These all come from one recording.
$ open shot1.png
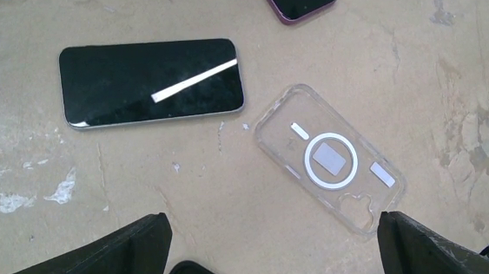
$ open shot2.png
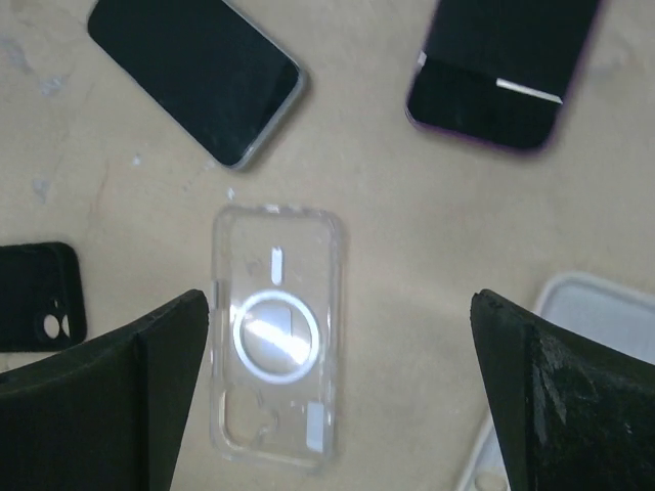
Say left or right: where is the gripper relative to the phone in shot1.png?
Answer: right
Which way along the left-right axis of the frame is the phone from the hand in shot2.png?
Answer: right
